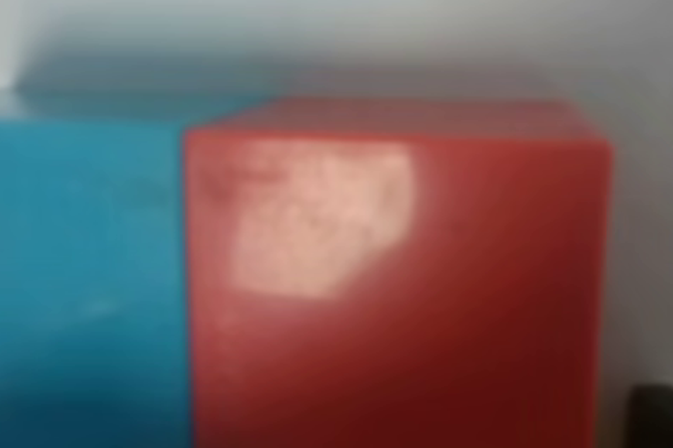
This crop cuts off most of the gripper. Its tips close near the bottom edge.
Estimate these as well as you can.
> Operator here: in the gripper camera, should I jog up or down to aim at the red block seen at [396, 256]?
up
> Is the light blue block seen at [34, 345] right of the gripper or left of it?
left
